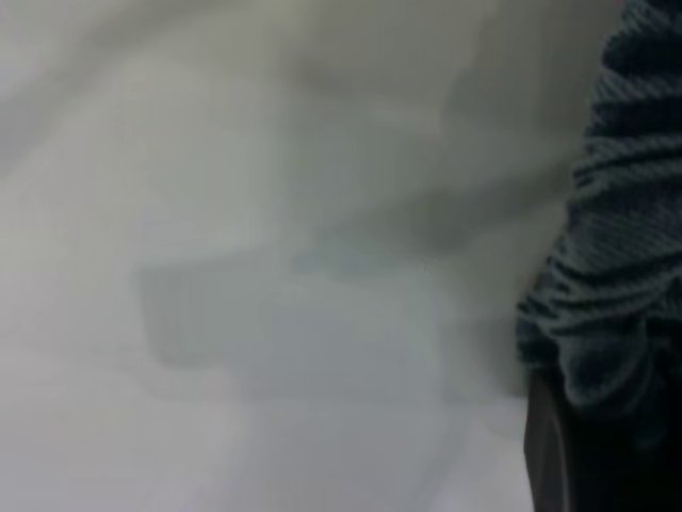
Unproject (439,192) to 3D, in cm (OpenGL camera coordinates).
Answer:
(1.8, 1.4, -13.1)

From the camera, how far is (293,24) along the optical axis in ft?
0.388

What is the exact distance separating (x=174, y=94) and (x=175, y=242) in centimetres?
3.0

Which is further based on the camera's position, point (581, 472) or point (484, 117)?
point (484, 117)

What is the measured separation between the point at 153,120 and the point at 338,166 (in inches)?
1.43

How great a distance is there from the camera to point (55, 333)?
145 millimetres

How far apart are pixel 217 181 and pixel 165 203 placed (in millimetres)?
12

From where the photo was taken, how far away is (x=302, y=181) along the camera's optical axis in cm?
13.0

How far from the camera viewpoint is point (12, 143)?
0.417ft

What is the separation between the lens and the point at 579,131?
125 mm

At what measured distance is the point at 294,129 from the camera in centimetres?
12.6

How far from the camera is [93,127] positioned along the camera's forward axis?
0.413 feet

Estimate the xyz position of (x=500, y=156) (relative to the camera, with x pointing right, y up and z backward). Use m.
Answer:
(0.030, 0.021, -0.128)

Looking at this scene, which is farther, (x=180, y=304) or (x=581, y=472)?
(x=180, y=304)

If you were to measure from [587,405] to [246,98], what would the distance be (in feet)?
0.268

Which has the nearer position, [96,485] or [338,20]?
[338,20]

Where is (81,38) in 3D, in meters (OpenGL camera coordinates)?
(-0.048, 0.041, -0.119)

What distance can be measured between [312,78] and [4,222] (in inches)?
2.73

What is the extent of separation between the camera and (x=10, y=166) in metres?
0.129

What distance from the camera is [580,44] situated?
0.119m

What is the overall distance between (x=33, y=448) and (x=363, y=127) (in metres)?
0.110
